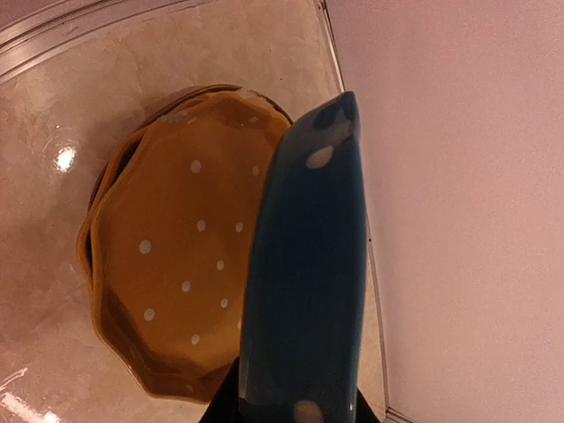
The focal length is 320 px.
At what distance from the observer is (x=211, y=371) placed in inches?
7.51

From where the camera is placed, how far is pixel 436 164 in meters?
0.334

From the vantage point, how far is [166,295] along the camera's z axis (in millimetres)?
162

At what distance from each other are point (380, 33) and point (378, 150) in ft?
0.488

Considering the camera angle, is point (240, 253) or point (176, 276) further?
point (240, 253)

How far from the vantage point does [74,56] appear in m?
0.144

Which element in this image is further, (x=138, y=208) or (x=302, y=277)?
(x=138, y=208)

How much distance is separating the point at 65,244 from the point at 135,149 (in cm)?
8.2

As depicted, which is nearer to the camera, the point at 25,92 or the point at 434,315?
the point at 25,92

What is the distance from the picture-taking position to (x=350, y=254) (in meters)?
0.062

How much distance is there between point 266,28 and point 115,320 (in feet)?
0.816

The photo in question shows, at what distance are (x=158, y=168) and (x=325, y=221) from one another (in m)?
0.112

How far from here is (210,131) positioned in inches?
6.82

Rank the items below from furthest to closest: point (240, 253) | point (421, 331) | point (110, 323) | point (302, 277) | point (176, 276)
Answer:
1. point (421, 331)
2. point (240, 253)
3. point (176, 276)
4. point (110, 323)
5. point (302, 277)

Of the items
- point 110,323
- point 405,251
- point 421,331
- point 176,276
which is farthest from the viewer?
point 421,331

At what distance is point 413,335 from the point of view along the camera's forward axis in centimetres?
55.2

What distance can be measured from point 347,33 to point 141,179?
294 mm

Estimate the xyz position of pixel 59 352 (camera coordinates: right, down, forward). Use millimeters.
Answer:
(-155, 97, 165)

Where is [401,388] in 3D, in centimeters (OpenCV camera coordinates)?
(33.0, 49.0, 73.4)

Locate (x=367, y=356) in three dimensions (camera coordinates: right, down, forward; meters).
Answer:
(0.166, 0.281, 0.552)

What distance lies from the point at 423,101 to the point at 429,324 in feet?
1.308

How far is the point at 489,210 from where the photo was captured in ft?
1.020

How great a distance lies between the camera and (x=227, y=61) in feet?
0.735
